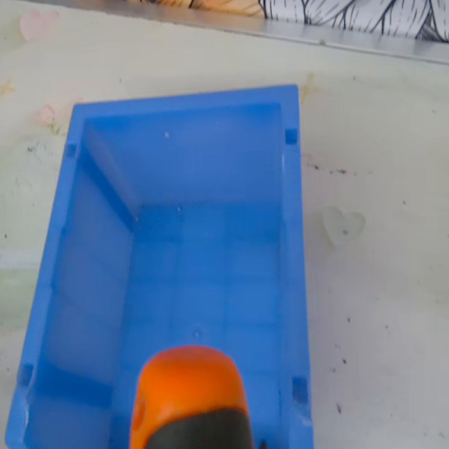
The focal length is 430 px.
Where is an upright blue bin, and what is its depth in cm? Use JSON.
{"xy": [85, 275], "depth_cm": 28.5}
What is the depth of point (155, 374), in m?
0.08
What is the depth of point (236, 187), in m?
0.34
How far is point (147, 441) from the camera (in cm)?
7.8
